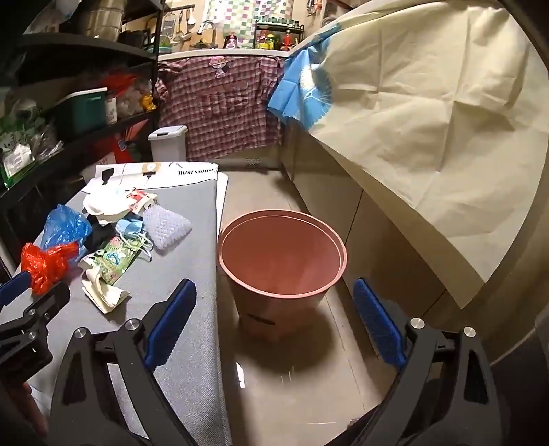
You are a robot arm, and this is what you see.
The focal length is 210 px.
The camera is separated from the white paper sheet seen at [192, 171] by 557mm.
The nearer to the camera, of the green wrapper seen at [115, 262] and the grey table seen at [192, 329], is the grey table.
From the lens, pixel [252, 212] is about 479mm away.
The estimated distance from the white paper sheet seen at [192, 171] to pixel [399, 198] is 521mm.
The distance of pixel [148, 258] from the grey table seen at [192, 329] is about 157mm.
From where the picture was taken, pixel [109, 176] is about 498mm away.
The camera sees pixel [99, 200] at a depth of 287mm.
Of pixel [246, 78] and pixel [399, 198], the one farther from the camera is pixel [246, 78].
